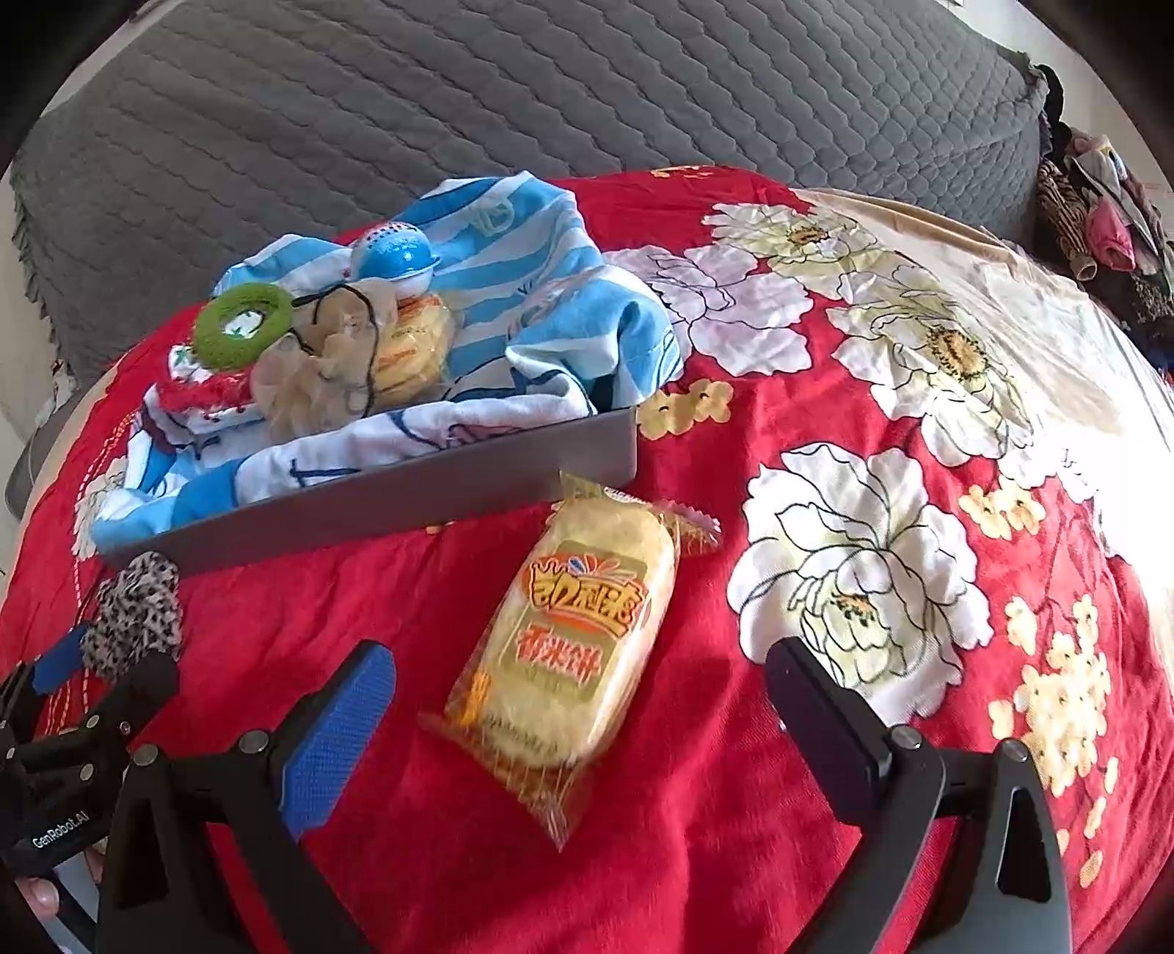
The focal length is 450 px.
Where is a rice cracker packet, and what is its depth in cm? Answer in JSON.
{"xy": [536, 707], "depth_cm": 10.0}
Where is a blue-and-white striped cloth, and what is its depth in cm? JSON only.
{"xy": [556, 323], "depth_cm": 11.8}
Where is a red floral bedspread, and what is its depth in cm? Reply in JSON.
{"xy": [878, 538], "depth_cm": 13.5}
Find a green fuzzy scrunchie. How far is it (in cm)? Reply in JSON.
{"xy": [226, 343], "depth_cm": 16.5}
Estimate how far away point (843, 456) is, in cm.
15.2
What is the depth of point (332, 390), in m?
0.147
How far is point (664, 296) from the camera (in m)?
0.226
